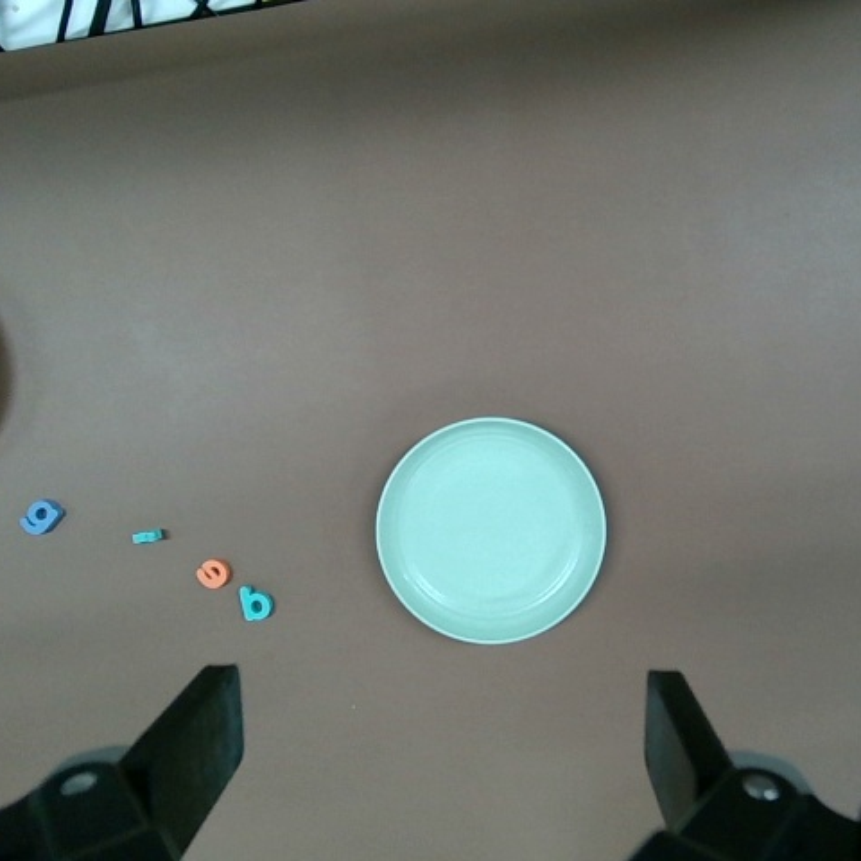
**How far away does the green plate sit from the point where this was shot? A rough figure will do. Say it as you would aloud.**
Sixty-two centimetres.

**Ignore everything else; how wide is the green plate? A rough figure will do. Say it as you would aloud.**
Twenty centimetres.

